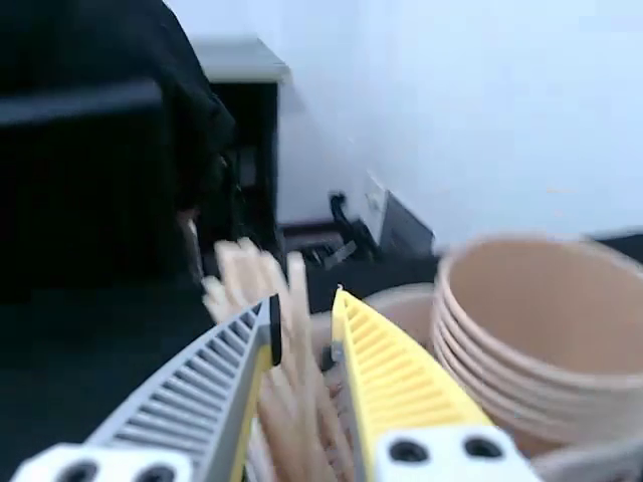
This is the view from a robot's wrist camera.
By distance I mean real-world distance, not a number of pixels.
Based on this photo, what's the distance between point column 601, row 129 and point column 306, row 171?
Answer:
1.13 meters
Based on this photo, what's the distance between point column 468, row 16 and point column 598, row 33?
Answer:
0.34 meters
Based on this photo, what's the distance between point column 370, row 72 and point column 430, row 195?
Answer:
0.48 meters
What's the distance from my viewpoint to point column 421, row 152?
Answer:
1.24 meters
